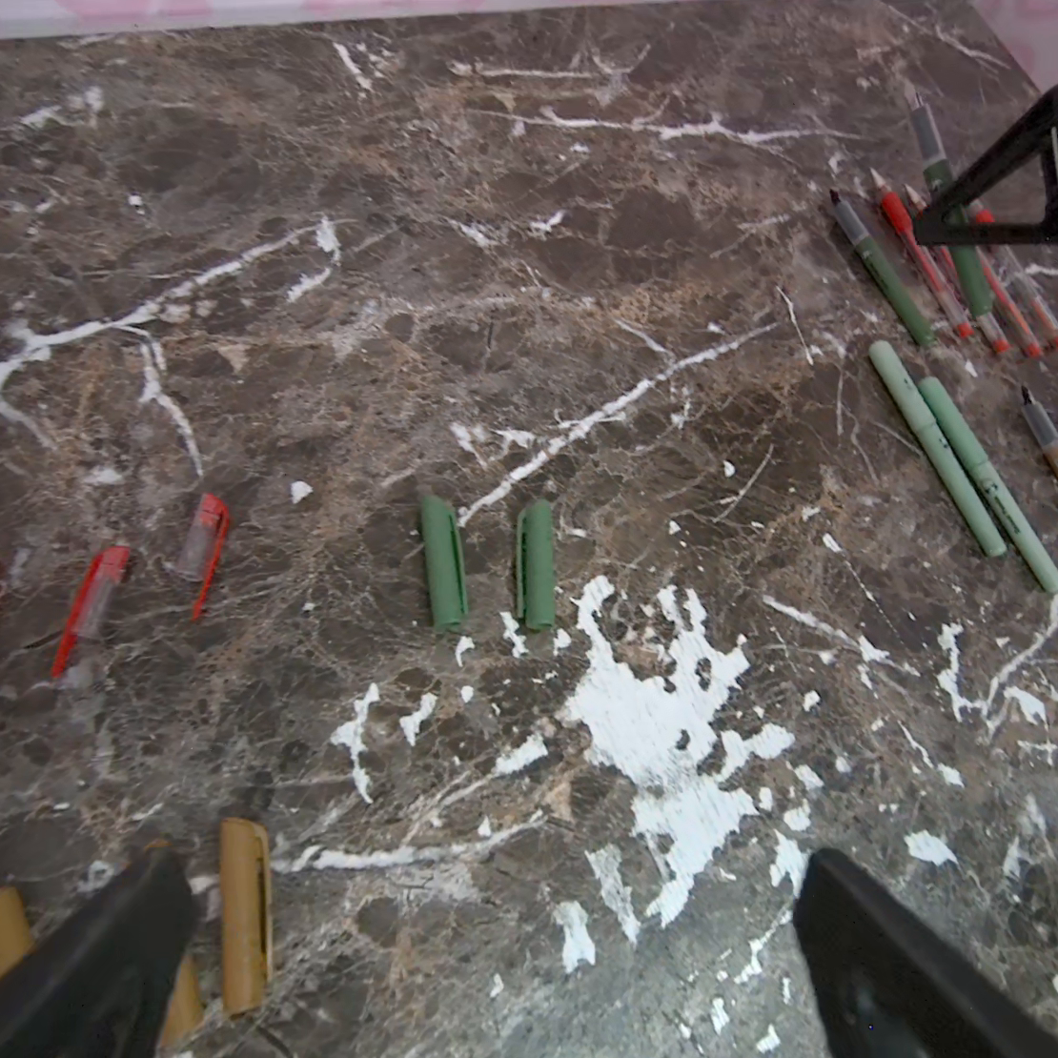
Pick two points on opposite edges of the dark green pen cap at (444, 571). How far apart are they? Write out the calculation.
Physical size ≈ 5.8 cm
Edge pixels: (436, 497), (452, 629)
Apparent size = sqrt((452 - 436)^2 + (629 - 497)^2) = 133 px
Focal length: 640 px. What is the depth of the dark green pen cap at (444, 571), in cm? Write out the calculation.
Distance = focal length * physical size / apparent size = 640 * 5.8 / 133 = 27.9 cm
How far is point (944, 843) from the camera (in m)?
0.311
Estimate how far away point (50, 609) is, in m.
0.259
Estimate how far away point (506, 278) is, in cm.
37.0
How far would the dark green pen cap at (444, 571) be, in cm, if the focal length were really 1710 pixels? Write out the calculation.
Distance = focal length * physical size / apparent size = 1710 * 5.8 / 133 = 74.6 cm
